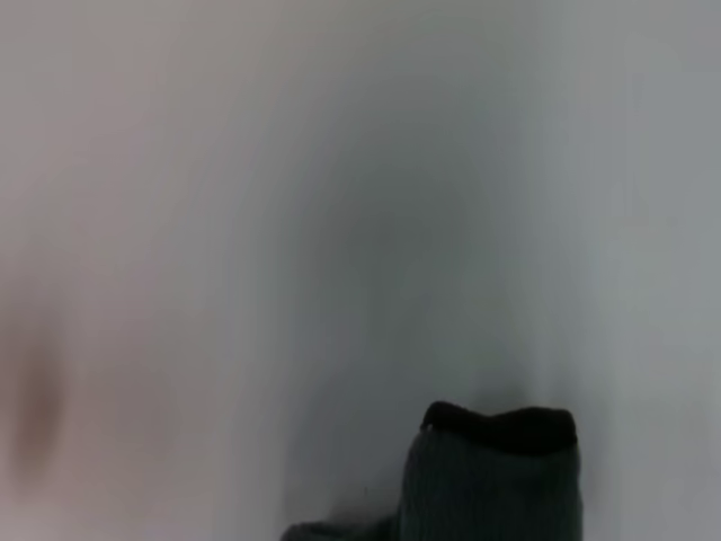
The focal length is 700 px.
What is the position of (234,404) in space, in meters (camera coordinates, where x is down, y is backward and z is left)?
(0.052, -0.262, 0.040)

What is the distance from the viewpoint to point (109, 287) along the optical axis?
0.882 ft

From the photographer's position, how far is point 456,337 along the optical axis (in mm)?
258

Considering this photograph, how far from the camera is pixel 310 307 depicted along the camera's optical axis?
263mm

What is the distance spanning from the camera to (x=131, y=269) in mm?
269

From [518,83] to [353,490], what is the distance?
16.3cm

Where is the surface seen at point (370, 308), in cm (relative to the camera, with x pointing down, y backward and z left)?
(1.7, -26.1, -1.1)

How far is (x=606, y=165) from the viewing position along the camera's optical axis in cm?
25.9

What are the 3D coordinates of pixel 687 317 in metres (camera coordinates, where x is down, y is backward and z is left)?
(0.019, -0.253, -0.124)

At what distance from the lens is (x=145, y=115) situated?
0.273m

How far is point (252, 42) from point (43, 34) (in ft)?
0.275

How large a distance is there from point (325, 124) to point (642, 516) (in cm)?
18.3

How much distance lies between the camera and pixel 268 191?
0.877ft

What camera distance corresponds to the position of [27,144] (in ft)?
0.904

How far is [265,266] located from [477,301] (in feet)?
0.263

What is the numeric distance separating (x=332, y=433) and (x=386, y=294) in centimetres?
5.5

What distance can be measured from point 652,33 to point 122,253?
215mm

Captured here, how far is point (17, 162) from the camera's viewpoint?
27.5 centimetres
